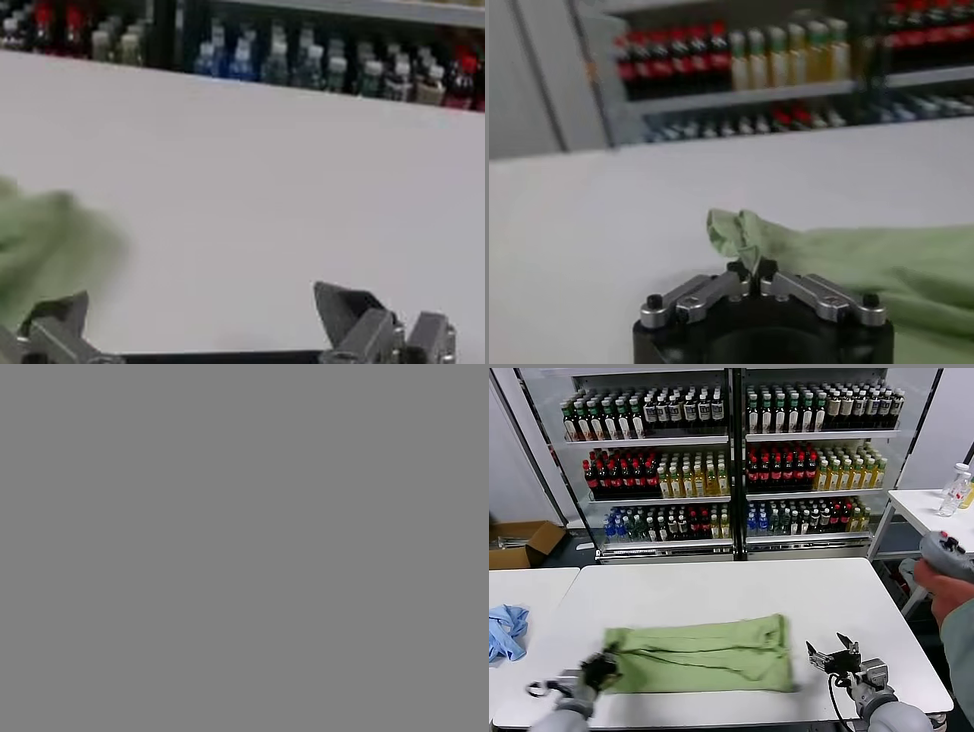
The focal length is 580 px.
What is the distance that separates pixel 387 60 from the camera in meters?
1.430

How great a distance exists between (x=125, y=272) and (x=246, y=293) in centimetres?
7.4

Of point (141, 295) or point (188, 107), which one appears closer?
point (141, 295)

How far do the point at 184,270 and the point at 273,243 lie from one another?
6.7cm

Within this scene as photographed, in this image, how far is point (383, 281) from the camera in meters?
0.369

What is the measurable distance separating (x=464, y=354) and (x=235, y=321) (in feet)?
0.414

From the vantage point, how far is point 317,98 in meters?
0.588

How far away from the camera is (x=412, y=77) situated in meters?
1.382

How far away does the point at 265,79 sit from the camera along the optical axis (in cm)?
135.9

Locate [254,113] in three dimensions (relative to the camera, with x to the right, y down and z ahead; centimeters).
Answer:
(1.0, -6.4, 54.7)

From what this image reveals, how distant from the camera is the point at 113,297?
1.073ft

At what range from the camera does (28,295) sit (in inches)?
12.56

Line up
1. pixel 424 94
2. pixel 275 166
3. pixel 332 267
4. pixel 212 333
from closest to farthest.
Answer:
pixel 212 333 → pixel 332 267 → pixel 275 166 → pixel 424 94

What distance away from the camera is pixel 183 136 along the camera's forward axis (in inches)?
19.54

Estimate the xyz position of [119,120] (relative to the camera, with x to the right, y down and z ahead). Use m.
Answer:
(-0.111, -0.054, 0.504)

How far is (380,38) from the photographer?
60.14 inches

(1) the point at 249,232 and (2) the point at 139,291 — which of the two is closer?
(2) the point at 139,291

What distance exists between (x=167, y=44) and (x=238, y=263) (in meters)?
0.985

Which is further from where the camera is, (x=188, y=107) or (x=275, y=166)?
(x=188, y=107)

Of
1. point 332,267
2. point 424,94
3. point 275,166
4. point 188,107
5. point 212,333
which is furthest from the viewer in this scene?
point 424,94

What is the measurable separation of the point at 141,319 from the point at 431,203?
0.248m

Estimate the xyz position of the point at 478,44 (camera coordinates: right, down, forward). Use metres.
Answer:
(0.564, -0.331, 1.435)

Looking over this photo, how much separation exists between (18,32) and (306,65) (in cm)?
69.1
